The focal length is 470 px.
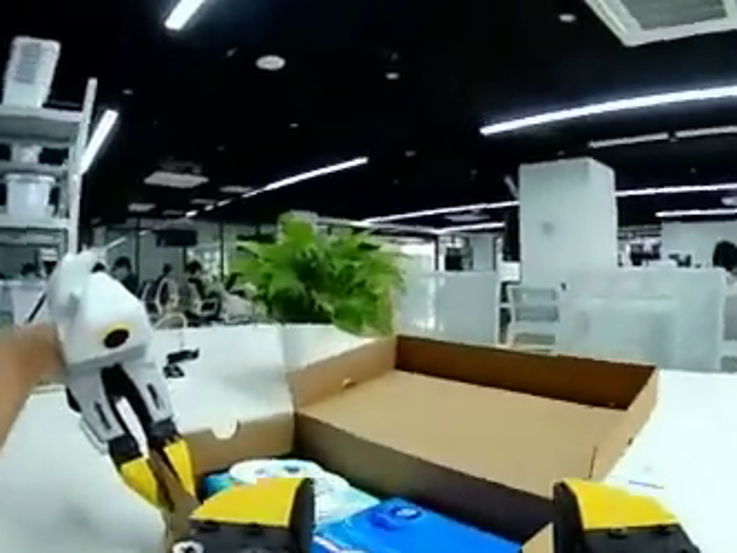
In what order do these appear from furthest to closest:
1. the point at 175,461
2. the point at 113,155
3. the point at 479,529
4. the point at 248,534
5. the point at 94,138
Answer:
the point at 113,155 > the point at 94,138 > the point at 175,461 > the point at 479,529 > the point at 248,534

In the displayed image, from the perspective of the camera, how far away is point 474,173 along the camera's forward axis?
5.434 m

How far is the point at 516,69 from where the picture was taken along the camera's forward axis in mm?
3398

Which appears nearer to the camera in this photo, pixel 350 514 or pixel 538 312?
pixel 350 514

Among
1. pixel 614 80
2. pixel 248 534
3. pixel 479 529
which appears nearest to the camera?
pixel 248 534

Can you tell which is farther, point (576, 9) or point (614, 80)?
point (614, 80)

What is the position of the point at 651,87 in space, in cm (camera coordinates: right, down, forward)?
(240.4, -165.4, 323.8)

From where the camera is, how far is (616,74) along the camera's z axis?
3172 millimetres

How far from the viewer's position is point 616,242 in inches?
207.64

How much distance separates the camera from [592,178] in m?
5.360

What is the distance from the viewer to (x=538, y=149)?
5.280m

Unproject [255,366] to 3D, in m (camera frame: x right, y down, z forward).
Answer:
(-0.293, 0.230, 1.165)

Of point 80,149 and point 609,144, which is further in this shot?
point 609,144

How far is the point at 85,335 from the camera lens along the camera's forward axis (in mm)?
316

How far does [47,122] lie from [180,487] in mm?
2743

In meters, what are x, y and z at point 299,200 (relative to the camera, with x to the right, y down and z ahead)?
(-0.872, -0.959, 5.798)

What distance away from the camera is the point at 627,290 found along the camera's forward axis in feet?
3.541

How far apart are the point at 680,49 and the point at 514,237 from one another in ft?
10.452

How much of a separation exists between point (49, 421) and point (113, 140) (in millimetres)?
5029

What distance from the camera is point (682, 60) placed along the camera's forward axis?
106.65 inches

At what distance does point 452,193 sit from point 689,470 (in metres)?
5.249

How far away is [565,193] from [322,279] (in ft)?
17.512

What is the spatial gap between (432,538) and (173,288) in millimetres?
5646
